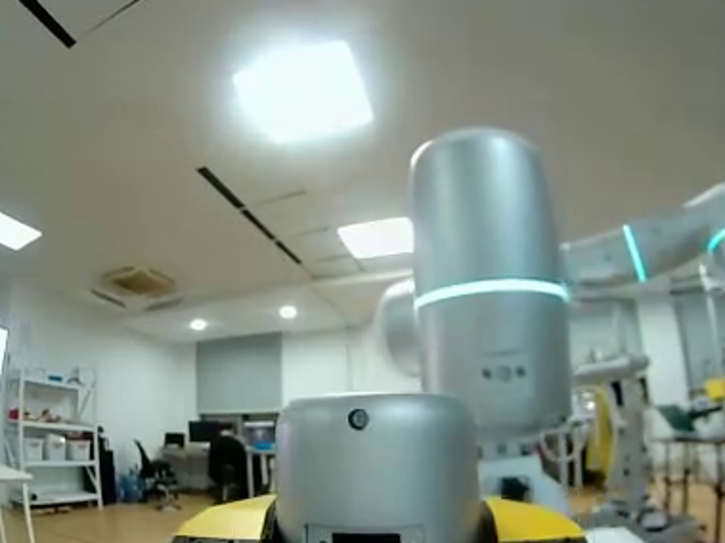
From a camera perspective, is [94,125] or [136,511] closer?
[94,125]

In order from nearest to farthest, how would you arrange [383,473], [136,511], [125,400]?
1. [383,473]
2. [136,511]
3. [125,400]

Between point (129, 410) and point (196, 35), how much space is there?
188.97 inches

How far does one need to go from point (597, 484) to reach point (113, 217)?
5513 mm

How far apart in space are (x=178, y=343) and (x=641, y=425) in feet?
19.502

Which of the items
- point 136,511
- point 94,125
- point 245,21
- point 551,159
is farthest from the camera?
point 136,511

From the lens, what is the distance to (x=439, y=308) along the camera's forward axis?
22.5 centimetres

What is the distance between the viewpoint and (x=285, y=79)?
180.6 cm

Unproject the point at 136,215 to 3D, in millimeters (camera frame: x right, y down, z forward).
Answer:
(-1786, -499, 2855)

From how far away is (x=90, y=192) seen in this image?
8.086 ft

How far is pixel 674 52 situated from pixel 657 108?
486 millimetres

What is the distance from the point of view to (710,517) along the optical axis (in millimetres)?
1540

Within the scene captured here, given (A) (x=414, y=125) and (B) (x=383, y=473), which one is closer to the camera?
(B) (x=383, y=473)

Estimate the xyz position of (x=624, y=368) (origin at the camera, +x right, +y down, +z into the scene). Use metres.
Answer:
(1.359, 0.464, 1.746)

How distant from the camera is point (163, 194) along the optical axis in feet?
8.772

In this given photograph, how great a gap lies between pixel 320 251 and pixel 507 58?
2.469m

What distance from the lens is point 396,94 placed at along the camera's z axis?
206.7cm

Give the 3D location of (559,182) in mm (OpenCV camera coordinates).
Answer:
(1466, -715, 2772)

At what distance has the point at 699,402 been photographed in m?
3.405

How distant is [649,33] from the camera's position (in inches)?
56.21

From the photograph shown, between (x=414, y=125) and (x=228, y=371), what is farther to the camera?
(x=228, y=371)

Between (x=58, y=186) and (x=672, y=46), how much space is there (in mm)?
3952

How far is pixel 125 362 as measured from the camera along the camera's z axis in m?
4.736
